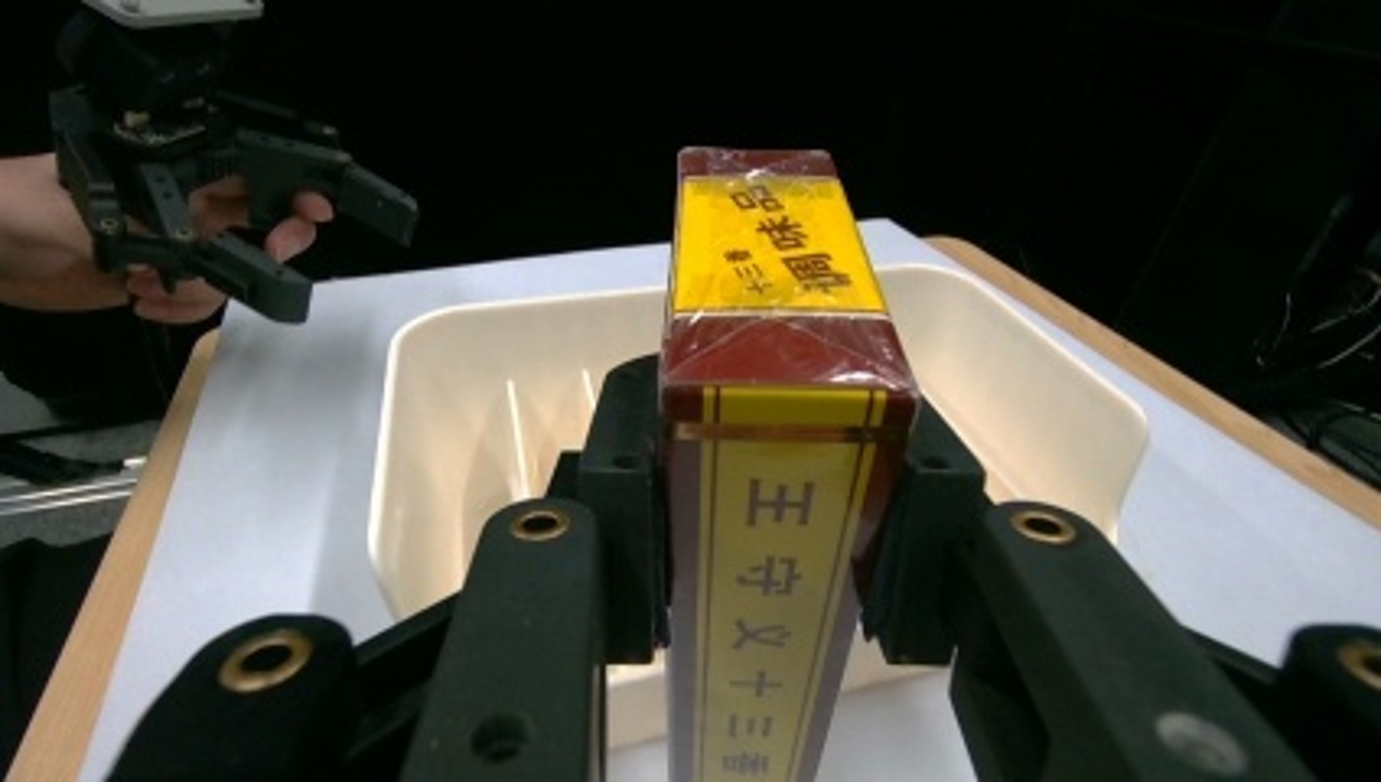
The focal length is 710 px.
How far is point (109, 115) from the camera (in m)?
0.282
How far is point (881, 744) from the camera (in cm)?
22.8
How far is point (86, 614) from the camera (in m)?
0.273
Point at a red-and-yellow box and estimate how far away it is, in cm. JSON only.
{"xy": [789, 382], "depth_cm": 6.4}
